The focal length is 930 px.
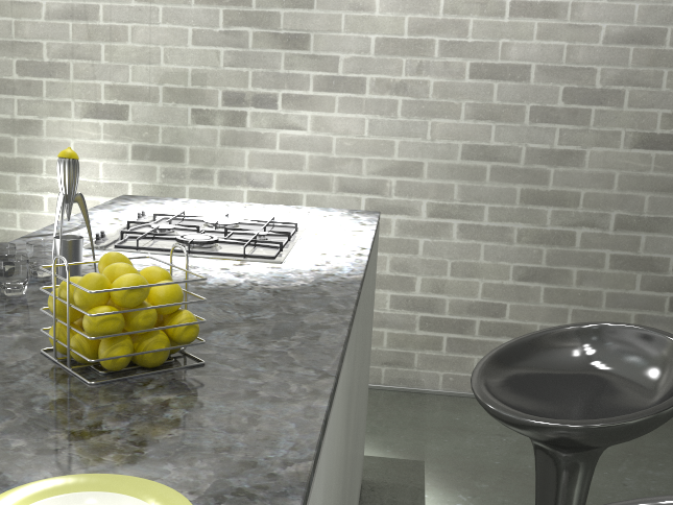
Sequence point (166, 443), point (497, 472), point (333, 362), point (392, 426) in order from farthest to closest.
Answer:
point (392, 426), point (497, 472), point (333, 362), point (166, 443)

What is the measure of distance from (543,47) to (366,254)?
1.96m

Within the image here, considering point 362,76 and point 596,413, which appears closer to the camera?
point 596,413

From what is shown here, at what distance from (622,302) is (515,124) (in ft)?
3.02

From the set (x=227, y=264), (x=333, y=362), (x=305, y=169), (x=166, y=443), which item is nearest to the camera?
(x=166, y=443)

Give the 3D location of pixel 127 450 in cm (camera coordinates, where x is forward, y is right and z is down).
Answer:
(111, -25, 24)

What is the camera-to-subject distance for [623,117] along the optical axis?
4.00m

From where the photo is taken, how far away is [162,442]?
1136mm

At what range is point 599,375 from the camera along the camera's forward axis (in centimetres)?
203

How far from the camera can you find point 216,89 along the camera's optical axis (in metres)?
4.12

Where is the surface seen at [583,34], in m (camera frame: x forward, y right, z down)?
(3.95, 1.03, -0.91)

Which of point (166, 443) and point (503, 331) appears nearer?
point (166, 443)

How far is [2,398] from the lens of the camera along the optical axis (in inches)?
49.2

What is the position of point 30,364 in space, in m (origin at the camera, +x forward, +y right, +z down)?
(1.39, -0.47, 0.17)

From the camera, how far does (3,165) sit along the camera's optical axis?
427 centimetres

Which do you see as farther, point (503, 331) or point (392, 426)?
point (503, 331)

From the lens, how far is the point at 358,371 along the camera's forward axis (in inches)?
89.1

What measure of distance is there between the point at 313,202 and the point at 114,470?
10.4 feet

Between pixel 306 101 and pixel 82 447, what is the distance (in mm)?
3126

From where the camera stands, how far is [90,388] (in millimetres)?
1307

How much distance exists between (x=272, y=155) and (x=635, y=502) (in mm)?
3034

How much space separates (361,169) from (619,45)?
3.92 ft

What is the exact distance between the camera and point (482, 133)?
4.06m
